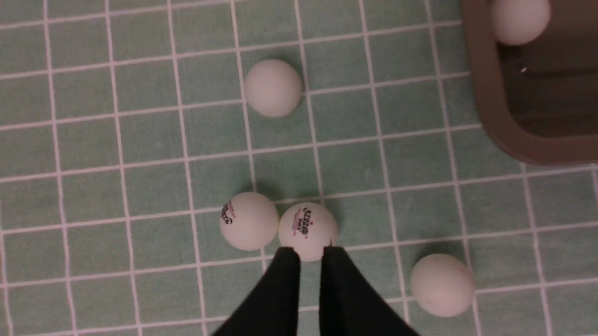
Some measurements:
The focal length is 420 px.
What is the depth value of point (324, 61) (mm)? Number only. 337
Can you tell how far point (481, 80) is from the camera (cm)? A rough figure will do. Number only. 24
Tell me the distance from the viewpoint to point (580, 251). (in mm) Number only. 304
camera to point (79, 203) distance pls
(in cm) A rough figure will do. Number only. 32
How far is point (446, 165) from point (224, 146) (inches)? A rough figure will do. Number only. 7
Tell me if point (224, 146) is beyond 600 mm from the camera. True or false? False.
